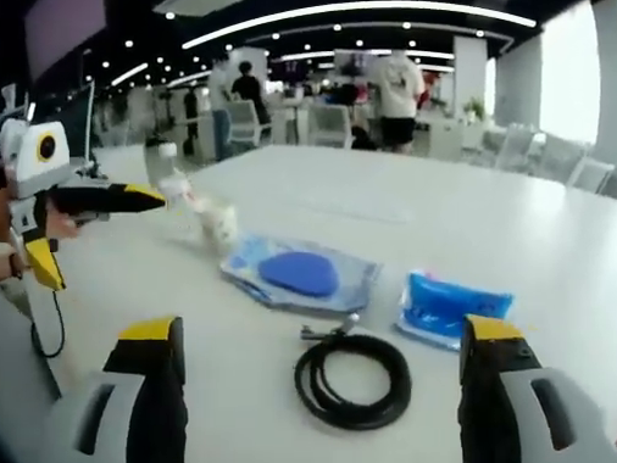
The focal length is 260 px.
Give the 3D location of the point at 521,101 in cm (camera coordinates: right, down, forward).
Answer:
(393.3, -229.7, 309.7)

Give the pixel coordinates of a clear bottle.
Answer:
[173,195]

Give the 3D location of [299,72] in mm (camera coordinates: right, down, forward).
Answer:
(-147, -2196, 3103)

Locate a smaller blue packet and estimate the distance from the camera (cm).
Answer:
[448,305], 25.5 cm

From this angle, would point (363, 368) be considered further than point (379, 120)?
No

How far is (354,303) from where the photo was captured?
0.950 ft

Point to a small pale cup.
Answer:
(220, 223)

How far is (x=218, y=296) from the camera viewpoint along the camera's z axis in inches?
12.80

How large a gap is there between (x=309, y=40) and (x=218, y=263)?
19.314 ft

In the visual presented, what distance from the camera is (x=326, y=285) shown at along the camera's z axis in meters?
0.328

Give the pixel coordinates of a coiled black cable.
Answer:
(353,380)

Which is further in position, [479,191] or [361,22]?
[361,22]

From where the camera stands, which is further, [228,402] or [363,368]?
[363,368]

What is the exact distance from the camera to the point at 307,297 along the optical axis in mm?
320

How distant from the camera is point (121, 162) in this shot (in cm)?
157.9

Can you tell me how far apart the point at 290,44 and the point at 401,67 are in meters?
3.797

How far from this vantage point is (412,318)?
0.265m

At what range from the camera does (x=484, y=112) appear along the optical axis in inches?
94.45

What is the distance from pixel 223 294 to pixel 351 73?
11.090 feet

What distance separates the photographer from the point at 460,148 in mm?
2536

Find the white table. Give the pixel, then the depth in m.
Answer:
(533, 213), 0.481 m

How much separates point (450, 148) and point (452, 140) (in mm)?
94
